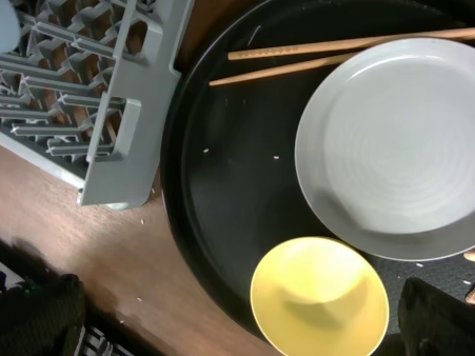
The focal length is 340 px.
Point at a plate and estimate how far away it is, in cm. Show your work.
Pixel: (418, 137)
Endpoints: (418, 38), (418, 259)
Span in the image = 259 − 38 = 221 px
Actual span ≈ 18.6 cm
Distance from the camera = focal length × actual span ÷ span in the image = 340 × 18.6 ÷ 221 = 28.6 cm
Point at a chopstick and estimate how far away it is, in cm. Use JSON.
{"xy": [360, 42], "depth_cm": 29.7}
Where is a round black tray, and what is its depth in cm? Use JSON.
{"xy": [238, 210], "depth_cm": 37.0}
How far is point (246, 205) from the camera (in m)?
0.366
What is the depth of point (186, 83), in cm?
35.9
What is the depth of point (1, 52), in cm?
34.6
